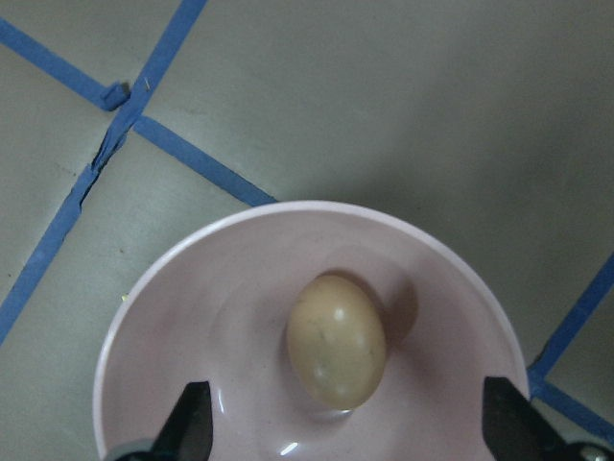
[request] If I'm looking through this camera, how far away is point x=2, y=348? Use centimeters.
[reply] 22.3 cm
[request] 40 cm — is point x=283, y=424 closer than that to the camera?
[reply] yep
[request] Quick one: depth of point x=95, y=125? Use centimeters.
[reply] 21.0 cm
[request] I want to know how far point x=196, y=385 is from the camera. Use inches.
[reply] 5.5 in
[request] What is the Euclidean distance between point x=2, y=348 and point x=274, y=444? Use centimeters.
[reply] 14.6 cm
